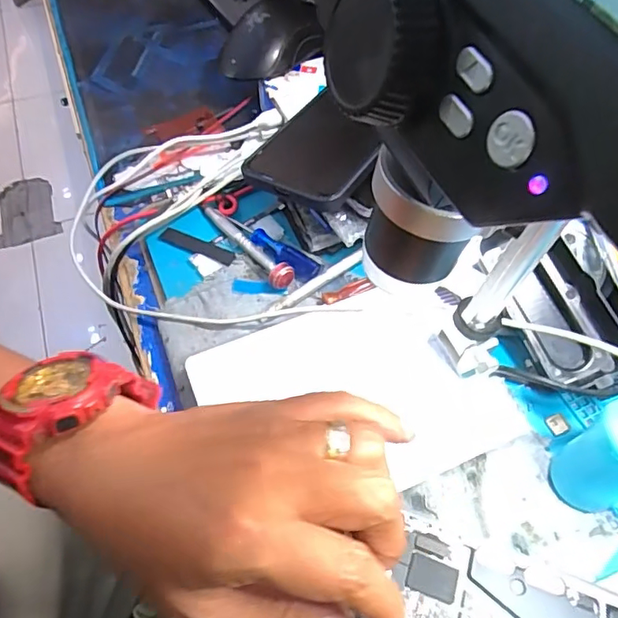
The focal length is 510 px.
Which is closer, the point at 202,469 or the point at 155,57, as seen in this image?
the point at 202,469

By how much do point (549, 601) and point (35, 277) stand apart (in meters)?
1.509

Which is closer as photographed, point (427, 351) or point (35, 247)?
point (427, 351)

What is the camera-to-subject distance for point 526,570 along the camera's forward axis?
0.244m

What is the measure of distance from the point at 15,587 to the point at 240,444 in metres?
0.370

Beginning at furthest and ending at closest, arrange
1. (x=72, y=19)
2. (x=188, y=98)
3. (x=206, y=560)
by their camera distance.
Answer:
(x=72, y=19) → (x=188, y=98) → (x=206, y=560)

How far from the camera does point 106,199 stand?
408 mm

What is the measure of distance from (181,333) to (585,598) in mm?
259

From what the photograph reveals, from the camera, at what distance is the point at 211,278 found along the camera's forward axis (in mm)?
356

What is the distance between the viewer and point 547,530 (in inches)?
10.64

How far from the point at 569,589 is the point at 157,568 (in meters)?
0.188

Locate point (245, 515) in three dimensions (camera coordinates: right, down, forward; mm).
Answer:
(-22, 72, 181)

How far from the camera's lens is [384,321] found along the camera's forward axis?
0.325 metres

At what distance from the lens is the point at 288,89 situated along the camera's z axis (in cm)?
43.1

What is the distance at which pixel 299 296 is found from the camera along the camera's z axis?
0.344 m

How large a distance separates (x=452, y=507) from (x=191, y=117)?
38.6 centimetres

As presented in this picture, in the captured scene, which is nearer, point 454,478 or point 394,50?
point 394,50

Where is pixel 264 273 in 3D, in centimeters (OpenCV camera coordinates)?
(-3.1, -2.5, 36.2)

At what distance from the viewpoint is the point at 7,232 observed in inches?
58.55

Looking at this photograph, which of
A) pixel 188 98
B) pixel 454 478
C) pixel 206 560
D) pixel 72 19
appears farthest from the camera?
pixel 72 19

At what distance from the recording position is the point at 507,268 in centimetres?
23.6

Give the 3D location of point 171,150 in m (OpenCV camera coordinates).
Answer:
(-0.113, -0.131, 0.423)
